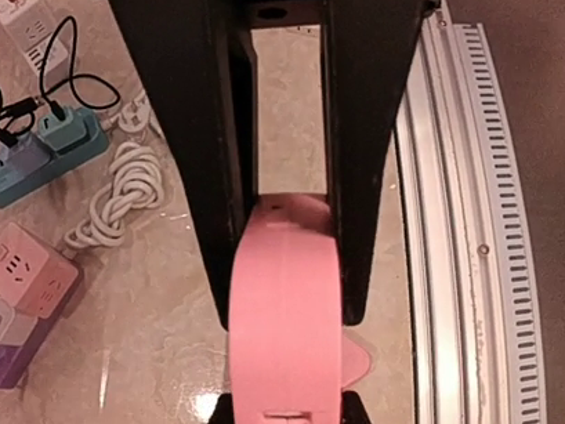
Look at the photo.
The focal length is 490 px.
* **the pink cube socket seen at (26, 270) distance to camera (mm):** 380
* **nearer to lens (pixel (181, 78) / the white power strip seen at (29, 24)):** pixel (181, 78)
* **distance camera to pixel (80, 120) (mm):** 459
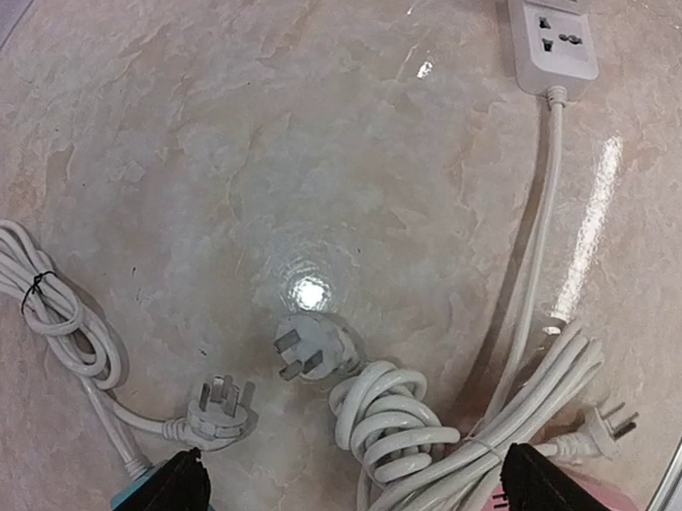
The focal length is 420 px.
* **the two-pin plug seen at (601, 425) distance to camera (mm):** 210
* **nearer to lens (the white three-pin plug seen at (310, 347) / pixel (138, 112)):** white three-pin plug seen at (310, 347)
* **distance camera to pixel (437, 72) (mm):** 255
